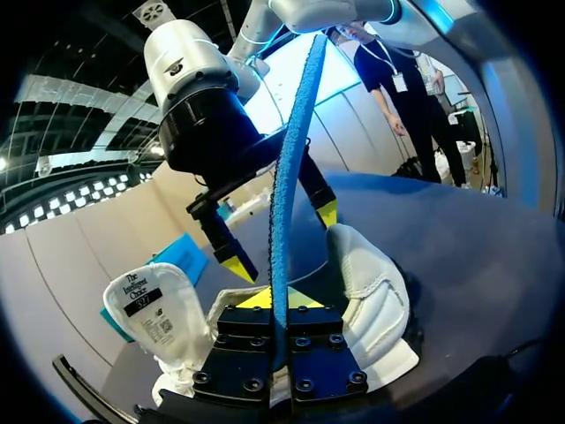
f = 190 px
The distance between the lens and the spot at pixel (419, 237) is two hundred one millimetres.
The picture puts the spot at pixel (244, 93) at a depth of two hundred fifty-seven millimetres.
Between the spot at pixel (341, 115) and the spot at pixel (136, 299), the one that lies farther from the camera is the spot at pixel (341, 115).
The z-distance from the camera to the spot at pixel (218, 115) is one hundred fourteen millimetres.
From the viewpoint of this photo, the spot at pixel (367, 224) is three hundred eight millimetres away.
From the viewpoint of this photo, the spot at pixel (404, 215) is two hundred sixty millimetres away.
